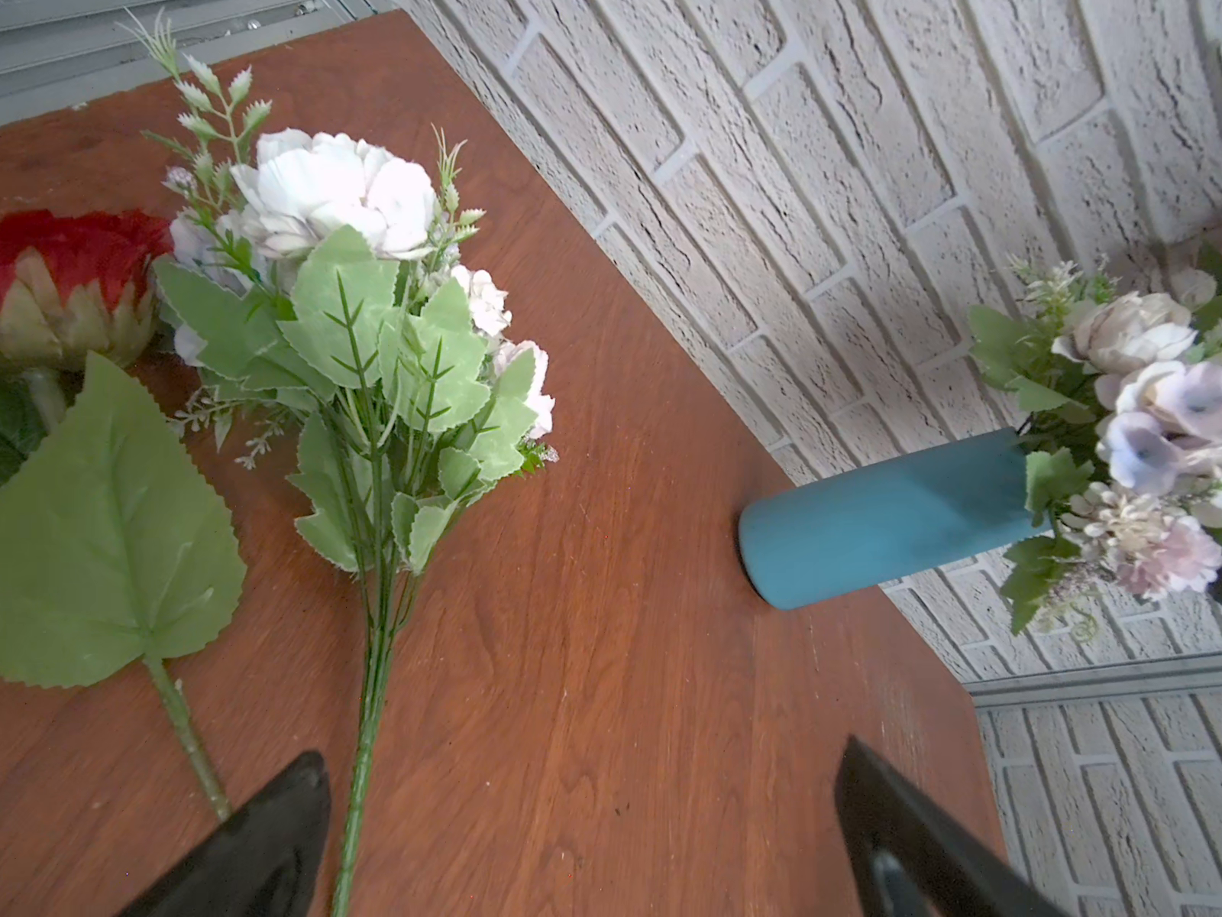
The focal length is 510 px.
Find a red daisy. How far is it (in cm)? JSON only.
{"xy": [0, 277], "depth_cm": 13.8}
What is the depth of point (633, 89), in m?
0.431
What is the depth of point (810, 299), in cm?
51.0
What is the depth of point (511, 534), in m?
0.305
